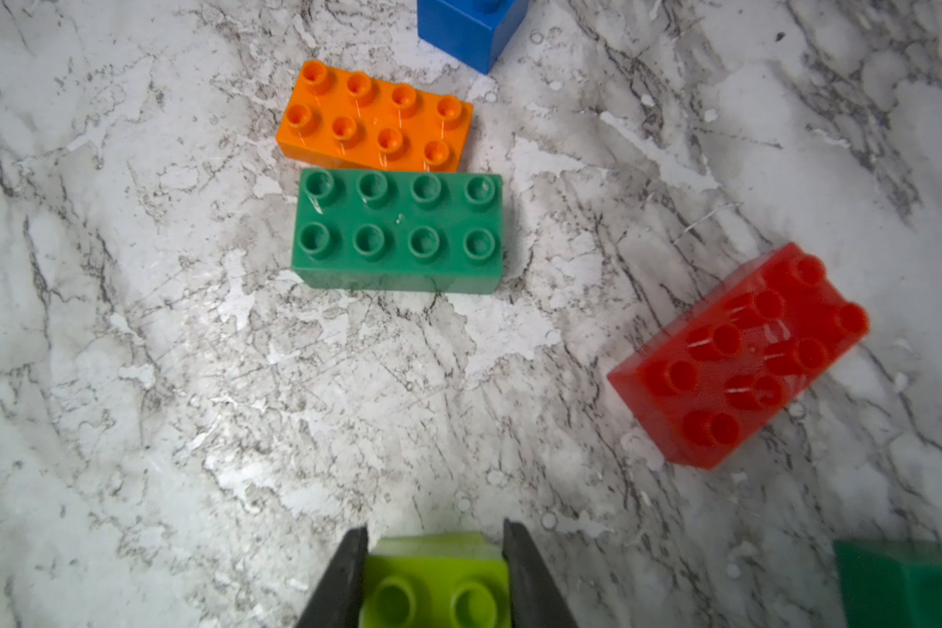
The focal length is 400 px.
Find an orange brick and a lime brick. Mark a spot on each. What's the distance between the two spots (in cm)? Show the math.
Orange brick: at (357, 122), depth ≈ 13.9 cm
Lime brick: at (437, 582), depth ≈ 7.6 cm
Difference in the image plane ≈ 11.4 cm
Depth difference = 13.9 - 7.6 = 6.3 cm
Total distance = √(difference in the image plane² + depth difference²) = √(11.4² + 6.3²) = 13.0 cm
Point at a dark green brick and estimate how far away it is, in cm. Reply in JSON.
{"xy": [389, 229], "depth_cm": 12.2}
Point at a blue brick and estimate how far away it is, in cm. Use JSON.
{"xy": [472, 13], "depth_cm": 13.7}
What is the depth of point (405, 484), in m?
0.126
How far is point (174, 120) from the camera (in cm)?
15.0
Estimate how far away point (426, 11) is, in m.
0.144
